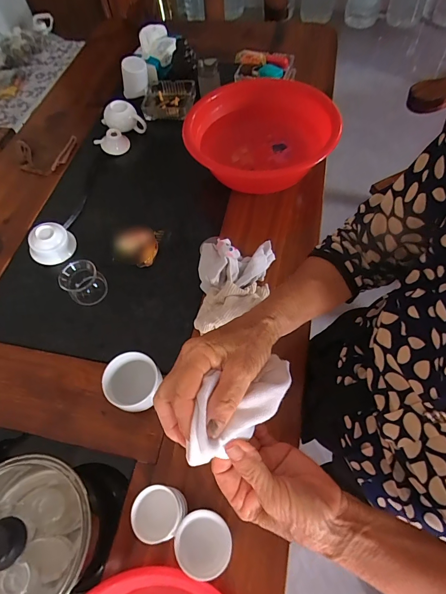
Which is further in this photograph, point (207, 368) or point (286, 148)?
point (286, 148)

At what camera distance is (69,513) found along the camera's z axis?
40.1 cm

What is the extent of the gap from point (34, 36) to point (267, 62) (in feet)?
3.448

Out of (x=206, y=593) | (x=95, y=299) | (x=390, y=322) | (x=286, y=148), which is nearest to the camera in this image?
(x=390, y=322)

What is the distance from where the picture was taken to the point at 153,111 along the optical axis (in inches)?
33.44

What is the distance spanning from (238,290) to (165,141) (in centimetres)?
49.8

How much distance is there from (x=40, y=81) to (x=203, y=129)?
3.036 ft

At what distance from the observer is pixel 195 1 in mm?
2112

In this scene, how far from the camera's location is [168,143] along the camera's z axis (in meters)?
0.831

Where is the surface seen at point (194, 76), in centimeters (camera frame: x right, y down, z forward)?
(-7.7, -58.7, 89.8)

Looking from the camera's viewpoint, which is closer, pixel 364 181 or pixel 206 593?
pixel 206 593

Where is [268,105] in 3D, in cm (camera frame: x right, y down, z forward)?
(9.8, -41.6, 73.4)

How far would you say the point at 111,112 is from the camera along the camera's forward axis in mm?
779

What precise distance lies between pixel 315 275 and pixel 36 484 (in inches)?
17.27

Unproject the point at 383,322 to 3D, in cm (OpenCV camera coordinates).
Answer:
(15.1, 2.4, 31.8)

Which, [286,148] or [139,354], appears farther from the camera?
[286,148]

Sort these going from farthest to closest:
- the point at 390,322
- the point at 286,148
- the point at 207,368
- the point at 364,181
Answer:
the point at 364,181 → the point at 286,148 → the point at 390,322 → the point at 207,368

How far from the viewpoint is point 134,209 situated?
73.6cm

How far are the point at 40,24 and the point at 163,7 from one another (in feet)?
2.625

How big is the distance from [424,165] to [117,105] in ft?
2.368

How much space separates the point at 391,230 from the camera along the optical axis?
325 millimetres

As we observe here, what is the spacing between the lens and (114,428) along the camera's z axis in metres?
0.496

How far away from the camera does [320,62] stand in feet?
3.050
